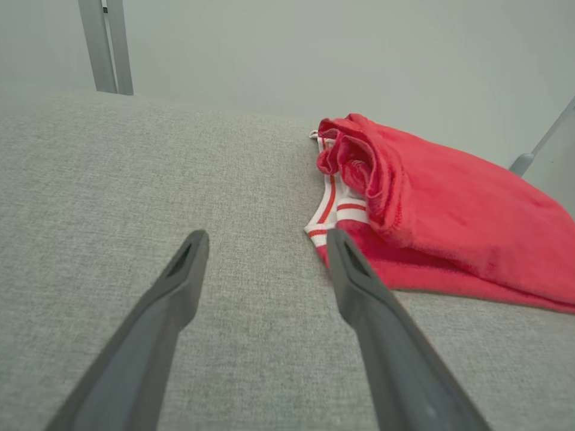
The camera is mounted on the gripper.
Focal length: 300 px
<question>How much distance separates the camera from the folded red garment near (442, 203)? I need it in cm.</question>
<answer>19.3</answer>
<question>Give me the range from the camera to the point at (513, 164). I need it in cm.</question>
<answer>79.5</answer>
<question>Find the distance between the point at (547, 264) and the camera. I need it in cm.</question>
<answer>20.0</answer>
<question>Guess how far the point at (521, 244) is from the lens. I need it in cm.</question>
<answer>19.4</answer>
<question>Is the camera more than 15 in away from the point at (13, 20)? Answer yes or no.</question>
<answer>Yes</answer>
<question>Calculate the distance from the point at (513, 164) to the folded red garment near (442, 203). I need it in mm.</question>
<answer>775</answer>
